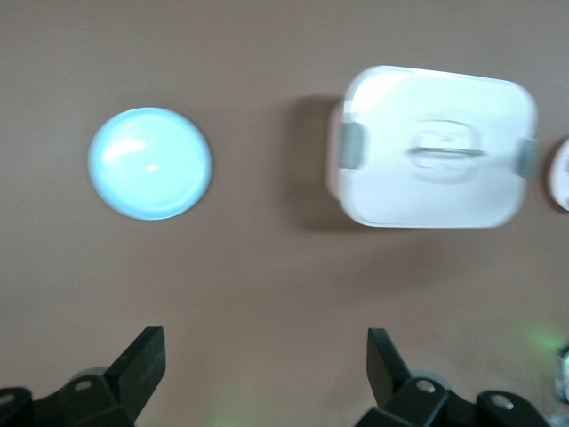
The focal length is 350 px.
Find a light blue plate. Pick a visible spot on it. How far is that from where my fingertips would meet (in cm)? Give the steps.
Where the fingertips would meet: pixel (265, 347), depth ≈ 16.4 cm
Light blue plate: pixel (148, 153), depth ≈ 57.9 cm
Ahead = object depth − fingertip depth = 57.9 − 16.4 = 41.5 cm
Right of the fingertips ≈ -22.3 cm
Down from the fingertips ≈ -17.0 cm
Straight-line distance = √(ahead² + right² + down²) = √(41.5² + (-22.3)² + (-17.0)²) = 50.1 cm
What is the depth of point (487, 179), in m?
0.56
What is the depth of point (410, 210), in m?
0.54
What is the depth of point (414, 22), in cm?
65.0
